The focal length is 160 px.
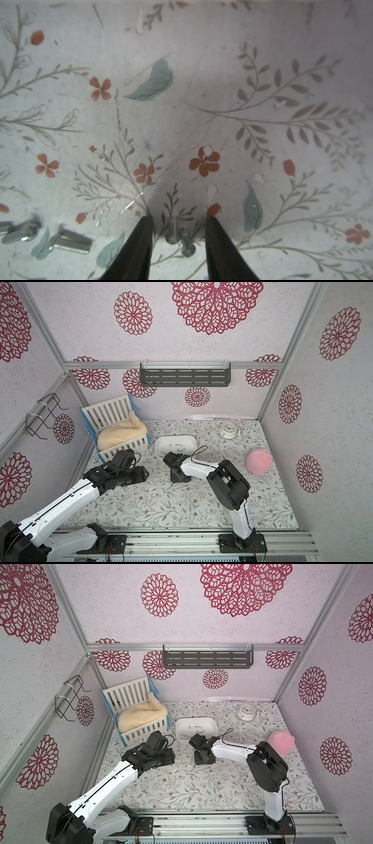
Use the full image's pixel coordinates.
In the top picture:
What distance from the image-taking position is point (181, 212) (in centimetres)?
9.9

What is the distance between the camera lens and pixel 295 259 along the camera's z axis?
0.356ft

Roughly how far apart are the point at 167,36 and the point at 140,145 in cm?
5.6

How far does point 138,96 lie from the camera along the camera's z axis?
0.084 meters

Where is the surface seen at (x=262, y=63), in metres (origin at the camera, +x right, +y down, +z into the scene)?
(0.039, -0.037, 0.083)

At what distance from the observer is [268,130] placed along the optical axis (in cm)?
9.0

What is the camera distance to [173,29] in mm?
78

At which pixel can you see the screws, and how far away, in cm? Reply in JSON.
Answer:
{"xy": [24, 232], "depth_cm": 9.0}

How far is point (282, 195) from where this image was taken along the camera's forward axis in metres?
0.099

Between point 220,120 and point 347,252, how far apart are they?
0.117 meters

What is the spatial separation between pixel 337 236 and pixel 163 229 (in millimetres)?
110

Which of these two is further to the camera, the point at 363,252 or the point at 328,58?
the point at 363,252

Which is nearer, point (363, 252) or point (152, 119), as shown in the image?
point (152, 119)

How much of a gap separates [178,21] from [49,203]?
126mm

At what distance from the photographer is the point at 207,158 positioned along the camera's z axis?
9.2cm

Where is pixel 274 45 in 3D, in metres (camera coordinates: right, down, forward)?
(0.045, -0.045, 0.082)

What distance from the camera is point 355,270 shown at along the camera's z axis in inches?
4.39
